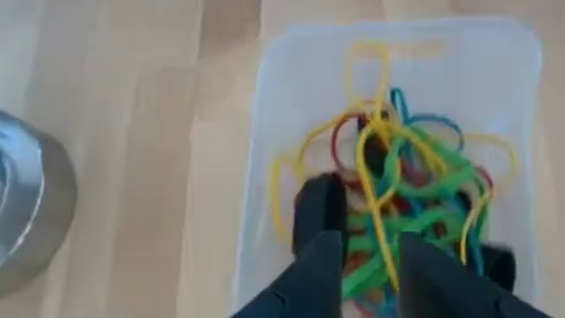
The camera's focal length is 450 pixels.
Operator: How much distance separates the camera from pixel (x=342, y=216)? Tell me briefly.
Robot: Pixel (x=342, y=216) sits 247 mm from the camera.
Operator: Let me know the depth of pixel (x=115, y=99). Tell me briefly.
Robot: In this image, the depth of pixel (x=115, y=99) is roughly 351 mm.
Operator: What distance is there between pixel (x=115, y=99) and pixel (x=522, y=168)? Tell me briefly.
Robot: The direct distance between pixel (x=115, y=99) and pixel (x=522, y=168) works out to 290 mm.
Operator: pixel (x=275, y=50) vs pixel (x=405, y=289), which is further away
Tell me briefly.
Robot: Depth comparison of pixel (x=275, y=50) and pixel (x=405, y=289): the farther is pixel (x=275, y=50).
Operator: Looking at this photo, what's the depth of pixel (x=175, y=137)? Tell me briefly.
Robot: The estimated depth of pixel (x=175, y=137) from the camera is 328 mm.
